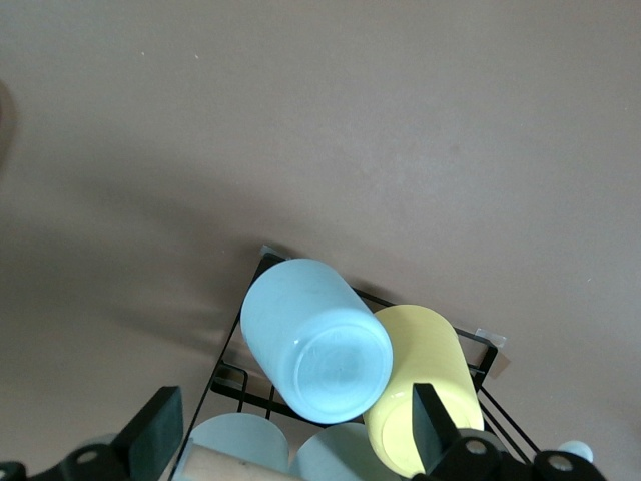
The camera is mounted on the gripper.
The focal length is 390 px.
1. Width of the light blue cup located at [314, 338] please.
61mm
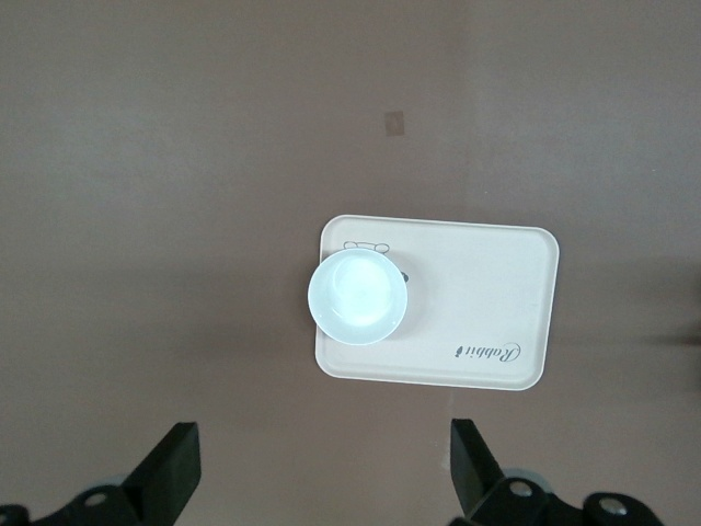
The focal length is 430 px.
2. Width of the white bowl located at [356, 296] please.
120mm
